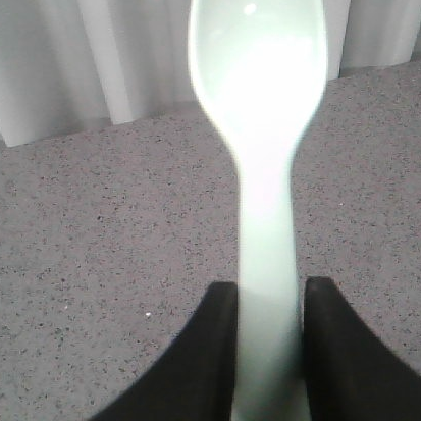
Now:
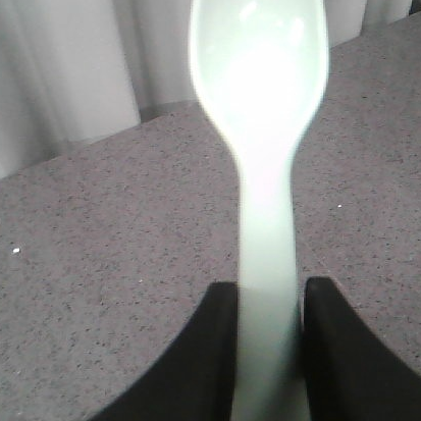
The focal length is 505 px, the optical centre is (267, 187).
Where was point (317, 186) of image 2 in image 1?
out of view
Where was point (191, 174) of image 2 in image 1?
[382, 127]
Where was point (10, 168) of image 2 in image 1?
hidden
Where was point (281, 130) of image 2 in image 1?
moved
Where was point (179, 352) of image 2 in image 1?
on the gripper
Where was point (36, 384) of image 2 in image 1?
hidden
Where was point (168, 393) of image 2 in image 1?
on the gripper
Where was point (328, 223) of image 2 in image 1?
out of view
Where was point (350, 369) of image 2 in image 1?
on the gripper
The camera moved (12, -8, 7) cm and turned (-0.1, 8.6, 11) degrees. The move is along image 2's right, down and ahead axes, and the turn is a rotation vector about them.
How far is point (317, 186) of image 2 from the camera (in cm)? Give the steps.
Same point in image 1: out of view, so can't triangulate
Estimated depth ≈ 57.2 cm
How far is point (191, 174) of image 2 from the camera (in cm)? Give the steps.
Same point in image 1: (382, 127)
Lens distortion: small
Corrected for the turn = (382, 127) rotated by (0.1, -8.6, -11) degrees = (292, 114)
Shift in x = 292 − 191 = 101 px
Pixels from centre = 292 − 267 = 25 px
Depth = (focal length × move right − pixels from centre × move ahead) / shift = (505 × 12 − 25 × 7) / 101 = (6060 − 175) / 101 = 5885 / 101 = 58.3 cm
